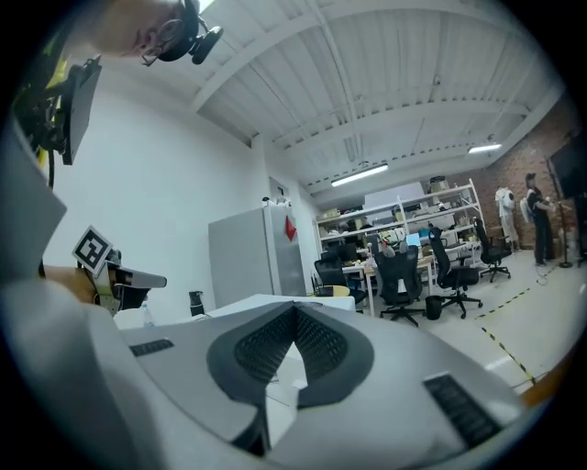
- measured depth of pixel (210, 176): 4 ft
- measured depth of pixel (361, 280): 7 ft
- measured depth of pixel (409, 171): 9 ft
